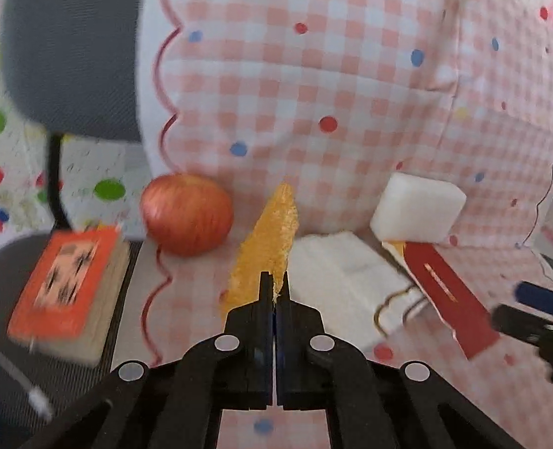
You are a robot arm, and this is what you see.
point <302, 373> depth: 7.0 centimeters
point <482, 252> depth: 35.9 centimeters
the book at <70, 290> depth: 17.2 centimeters
point <245, 88> depth: 21.9 centimeters
point <55, 175> depth: 24.5 centimeters
point <340, 281> depth: 26.0 centimeters
point <227, 413> z-depth: 16.1 centimeters
point <294, 17> camera range: 19.1 centimeters
